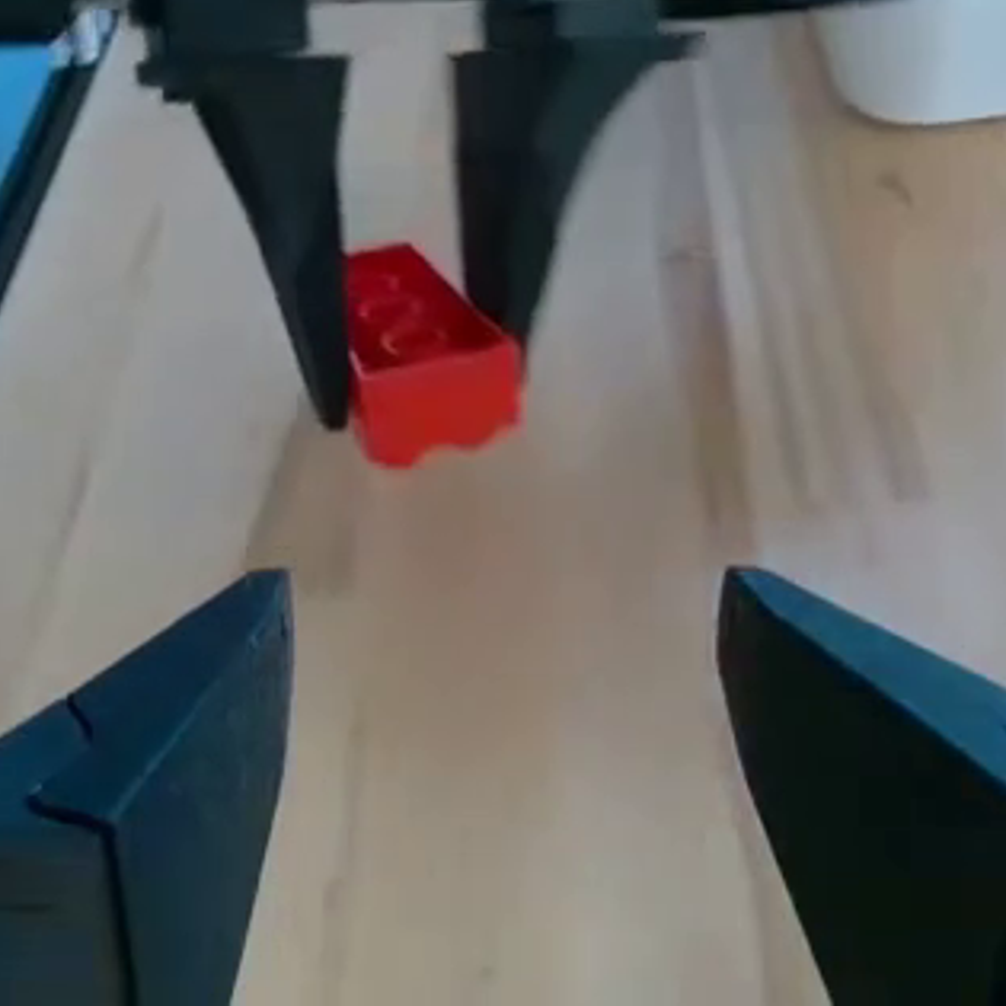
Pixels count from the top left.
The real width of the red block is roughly 33 millimeters.
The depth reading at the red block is 207 millimeters.
